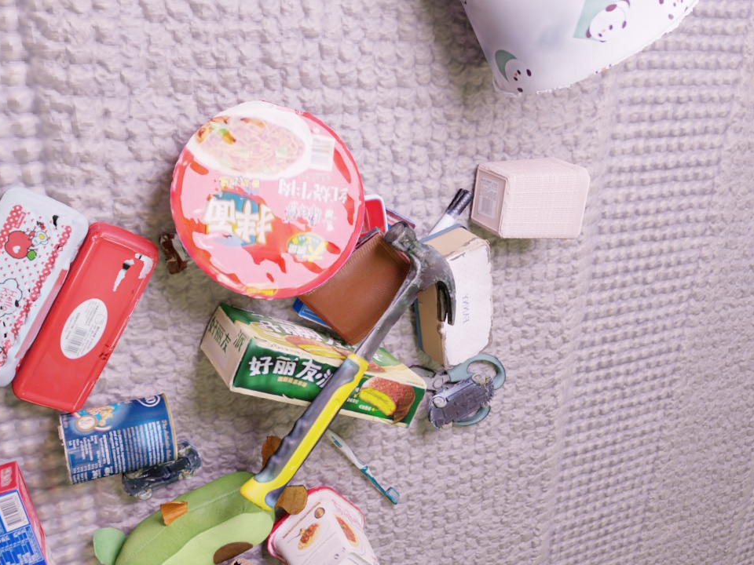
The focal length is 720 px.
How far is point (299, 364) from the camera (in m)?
0.79
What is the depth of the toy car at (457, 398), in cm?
97.1
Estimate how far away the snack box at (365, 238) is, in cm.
84.7
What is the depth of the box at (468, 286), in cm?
89.4
